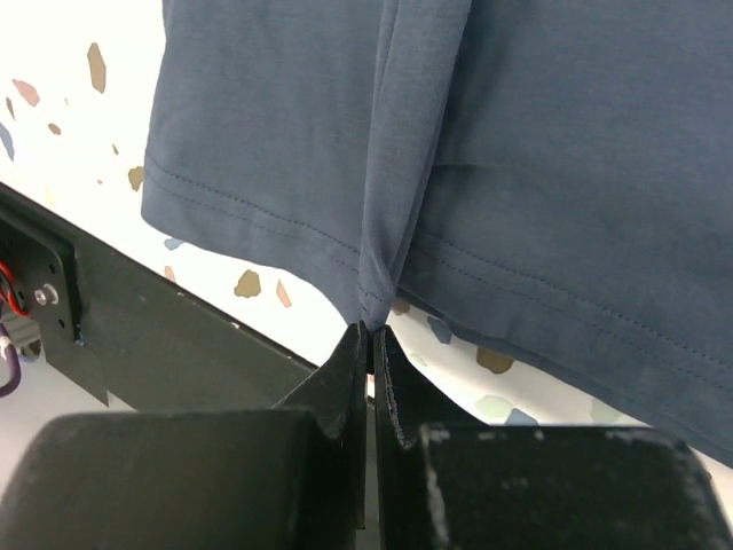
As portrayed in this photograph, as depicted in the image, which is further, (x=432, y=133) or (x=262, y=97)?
(x=262, y=97)

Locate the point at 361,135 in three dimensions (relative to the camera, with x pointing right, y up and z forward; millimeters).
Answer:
(-5, 46, 143)

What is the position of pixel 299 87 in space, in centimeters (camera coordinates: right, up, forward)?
(-2.5, 6.4, 14.7)

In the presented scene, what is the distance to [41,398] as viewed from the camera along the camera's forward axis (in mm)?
357

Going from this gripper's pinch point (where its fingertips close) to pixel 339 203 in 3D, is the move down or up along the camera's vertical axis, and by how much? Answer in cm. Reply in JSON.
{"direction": "up", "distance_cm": 4.5}

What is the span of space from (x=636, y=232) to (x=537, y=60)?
0.051m

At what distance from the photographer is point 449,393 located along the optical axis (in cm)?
17.1

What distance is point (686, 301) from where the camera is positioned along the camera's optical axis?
11.9 cm

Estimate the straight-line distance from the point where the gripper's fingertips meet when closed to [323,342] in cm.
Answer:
4.8

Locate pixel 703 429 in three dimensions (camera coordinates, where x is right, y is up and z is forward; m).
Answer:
(0.094, -0.042, 0.128)

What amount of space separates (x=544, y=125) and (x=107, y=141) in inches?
7.67

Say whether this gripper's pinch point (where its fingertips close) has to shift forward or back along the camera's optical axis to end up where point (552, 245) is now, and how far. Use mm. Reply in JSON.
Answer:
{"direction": "back", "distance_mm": 19}

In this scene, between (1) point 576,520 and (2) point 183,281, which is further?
(2) point 183,281

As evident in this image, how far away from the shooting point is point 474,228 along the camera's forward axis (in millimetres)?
139

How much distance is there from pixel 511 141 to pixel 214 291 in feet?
0.497

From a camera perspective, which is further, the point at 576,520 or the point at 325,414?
the point at 325,414

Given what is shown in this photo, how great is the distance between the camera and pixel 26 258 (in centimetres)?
26.5

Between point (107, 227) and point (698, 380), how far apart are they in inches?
10.34

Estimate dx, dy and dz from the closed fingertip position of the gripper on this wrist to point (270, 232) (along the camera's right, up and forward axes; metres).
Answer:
(-0.040, 0.038, 0.027)

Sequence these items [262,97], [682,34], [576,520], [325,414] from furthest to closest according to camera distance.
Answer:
1. [262,97]
2. [682,34]
3. [325,414]
4. [576,520]

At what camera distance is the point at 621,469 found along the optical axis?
31 millimetres

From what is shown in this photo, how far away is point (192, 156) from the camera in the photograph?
0.174 metres

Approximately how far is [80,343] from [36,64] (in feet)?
0.539

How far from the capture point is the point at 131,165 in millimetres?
207

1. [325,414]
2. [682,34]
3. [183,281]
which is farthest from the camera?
[183,281]

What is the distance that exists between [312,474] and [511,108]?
110 millimetres

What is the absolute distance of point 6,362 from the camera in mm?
353
